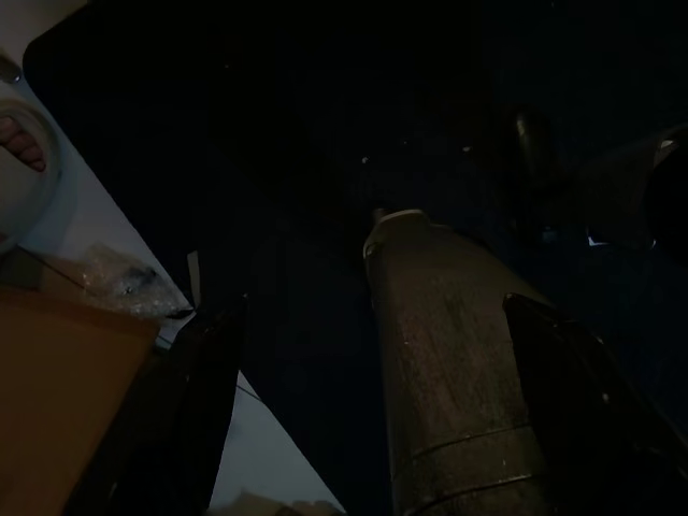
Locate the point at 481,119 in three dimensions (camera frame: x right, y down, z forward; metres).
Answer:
(0.190, -0.193, 0.594)

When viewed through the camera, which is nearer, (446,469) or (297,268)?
(446,469)

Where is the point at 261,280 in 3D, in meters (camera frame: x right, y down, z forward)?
(-0.124, 0.032, 0.650)

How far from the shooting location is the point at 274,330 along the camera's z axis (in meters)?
0.663

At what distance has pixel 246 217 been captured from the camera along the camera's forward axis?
24.95 inches

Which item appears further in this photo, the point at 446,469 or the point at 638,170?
the point at 638,170

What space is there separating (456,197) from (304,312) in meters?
0.281

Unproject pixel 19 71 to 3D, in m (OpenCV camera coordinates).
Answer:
(-0.451, -0.261, 0.592)

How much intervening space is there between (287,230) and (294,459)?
1.298 ft

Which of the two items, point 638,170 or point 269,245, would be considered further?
point 269,245

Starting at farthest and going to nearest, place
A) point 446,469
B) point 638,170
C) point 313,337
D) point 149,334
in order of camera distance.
point 313,337 → point 149,334 → point 638,170 → point 446,469

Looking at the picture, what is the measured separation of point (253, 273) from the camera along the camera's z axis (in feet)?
2.124

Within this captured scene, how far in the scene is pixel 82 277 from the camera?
61.1 cm

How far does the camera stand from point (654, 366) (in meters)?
0.666

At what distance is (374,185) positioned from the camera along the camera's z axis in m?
0.614

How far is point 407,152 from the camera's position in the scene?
0.604 meters

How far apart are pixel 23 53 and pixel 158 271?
350mm

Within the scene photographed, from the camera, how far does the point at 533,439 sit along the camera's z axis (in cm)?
9.8

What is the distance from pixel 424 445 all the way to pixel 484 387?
0.022m

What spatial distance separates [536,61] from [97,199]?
0.649 meters

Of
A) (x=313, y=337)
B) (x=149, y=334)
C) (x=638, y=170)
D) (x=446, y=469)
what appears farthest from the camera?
(x=313, y=337)

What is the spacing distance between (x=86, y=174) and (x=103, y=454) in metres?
0.660

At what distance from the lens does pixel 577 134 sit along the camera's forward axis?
59.8cm
